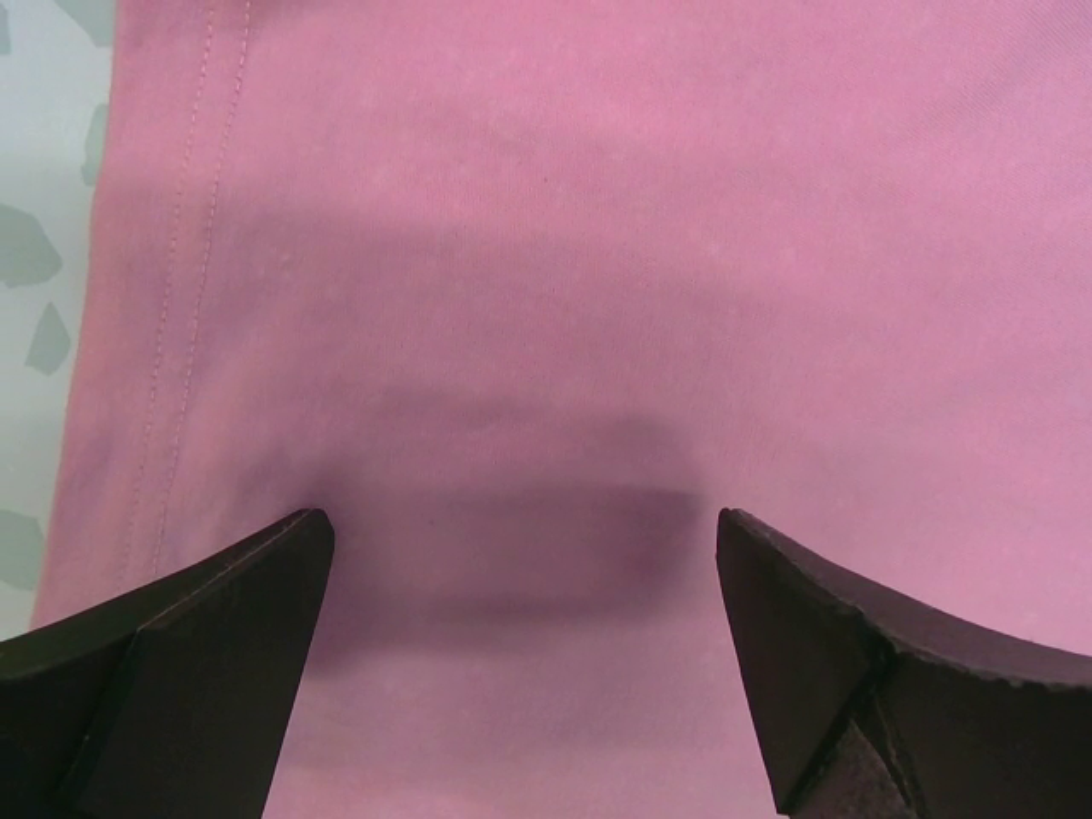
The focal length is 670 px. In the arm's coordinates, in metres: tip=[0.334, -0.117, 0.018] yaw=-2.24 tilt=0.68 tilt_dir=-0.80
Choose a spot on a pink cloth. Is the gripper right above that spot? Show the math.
Pink cloth: pixel (517, 285)
Going straight down, the gripper lands at: (517, 511)
Error right in the image ≈ 0.000 m
Error up in the image ≈ 0.052 m
Image right, in the arm's axes = (cos(yaw), sin(yaw)) = (cos(-2.24), sin(-2.24)) = (-0.620, -0.784)
Image up, in the arm's axes = (-sin(yaw), cos(yaw)) = (0.784, -0.620)
Move = error right * image right + error up * image up = 0.000 * (-0.620, -0.784) + 0.052 * (0.784, -0.620) = (0.041, -0.032) m
New position = tip + move = (0.334, -0.117) + (0.041, -0.032) = (0.375, -0.149) m
Distance to move = sqrt(0.041^2 + (-0.032)^2) = 0.052 m
Lined up (within 0.02 m)? 0.052 >= 0.02, so no
